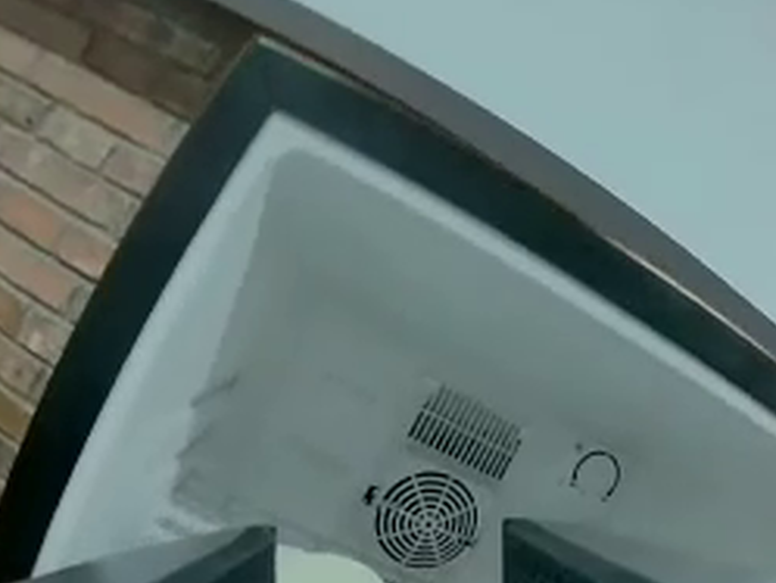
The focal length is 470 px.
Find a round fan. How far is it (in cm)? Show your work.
Location: (425, 522)
Edges: (374, 524), (477, 514)
Span in the image = sqrt((477 - 374)^2 + (524 - 514)^2) = 103 px
True span ≈ 8.0 cm
Distance = focal length * true span / span in the image = 470 * 8.0 / 103 = 36.5 cm
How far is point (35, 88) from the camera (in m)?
0.501
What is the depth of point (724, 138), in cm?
50.5
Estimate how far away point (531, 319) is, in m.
0.182
